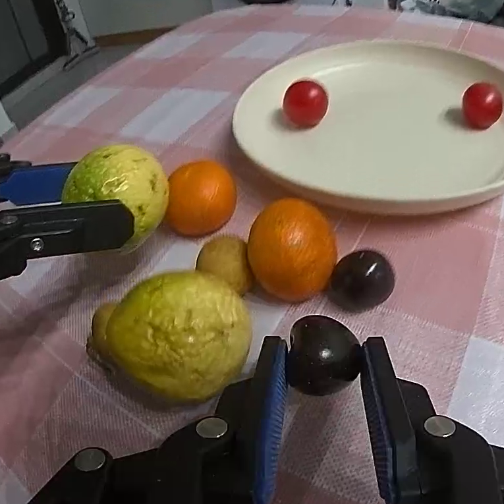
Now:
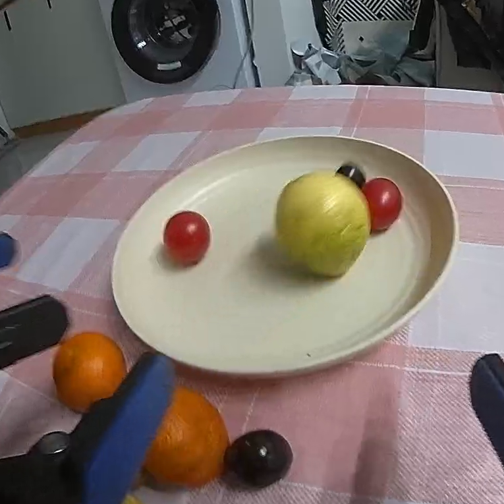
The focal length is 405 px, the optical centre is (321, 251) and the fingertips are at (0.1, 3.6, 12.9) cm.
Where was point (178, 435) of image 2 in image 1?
[296, 234]
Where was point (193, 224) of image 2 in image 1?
[314, 90]
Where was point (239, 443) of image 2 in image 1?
[349, 258]
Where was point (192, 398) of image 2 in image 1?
[311, 211]
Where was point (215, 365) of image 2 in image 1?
[335, 190]
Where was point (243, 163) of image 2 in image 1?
[358, 58]
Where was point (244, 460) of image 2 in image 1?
[353, 272]
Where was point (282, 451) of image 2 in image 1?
[388, 272]
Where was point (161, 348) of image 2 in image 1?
[282, 173]
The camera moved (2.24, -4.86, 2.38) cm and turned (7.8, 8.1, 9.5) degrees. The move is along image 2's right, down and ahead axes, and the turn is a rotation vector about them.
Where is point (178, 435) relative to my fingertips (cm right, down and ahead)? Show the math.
Same point in image 1: (296, 234)
Lens distortion: too large to triangulate
Estimated depth ≈ 12.9 cm
Right of the camera ≈ -5.2 cm
Down from the camera ≈ 6.6 cm
Offset = (right, down, depth) - fingertips = (-5.2, 6.6, 12.9) - (0.1, 3.6, 12.9) = (-5.3, 3.0, 0.0) cm
Between the fingers? no
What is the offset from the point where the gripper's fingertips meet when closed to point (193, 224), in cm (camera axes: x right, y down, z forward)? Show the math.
Same point in image 1: (314, 90)
Lens distortion: too large to triangulate
Estimated depth ≈ 22.7 cm
Right of the camera ≈ -7.5 cm
Down from the camera ≈ -1.6 cm
Offset = (right, down, depth) - fingertips = (-7.5, -1.6, 22.7) - (0.1, 3.6, 12.9) = (-7.6, -5.2, 9.8) cm
Between the fingers? no
